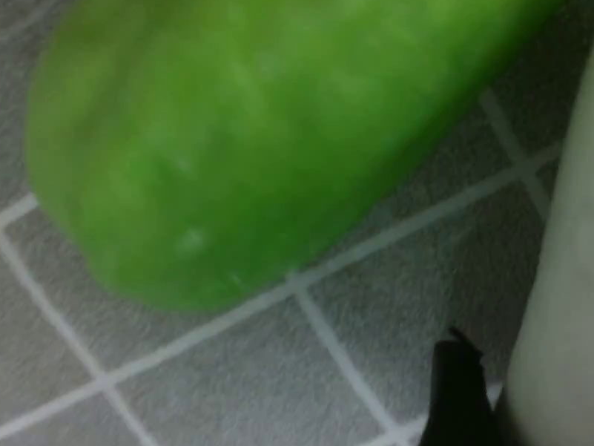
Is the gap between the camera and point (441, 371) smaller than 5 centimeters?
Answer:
no
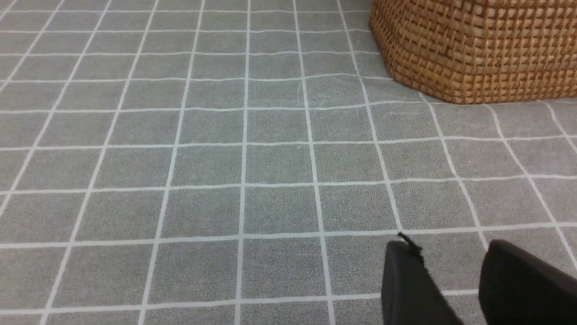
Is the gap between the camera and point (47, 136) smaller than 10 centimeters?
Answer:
no
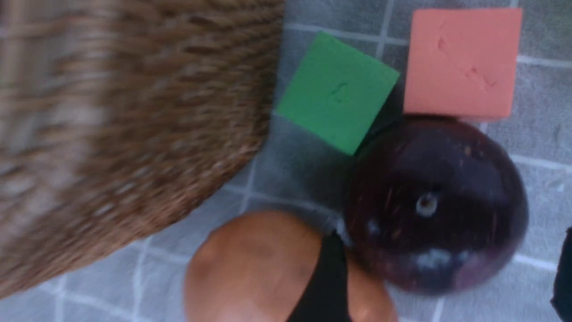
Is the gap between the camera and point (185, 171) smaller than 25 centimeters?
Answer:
yes
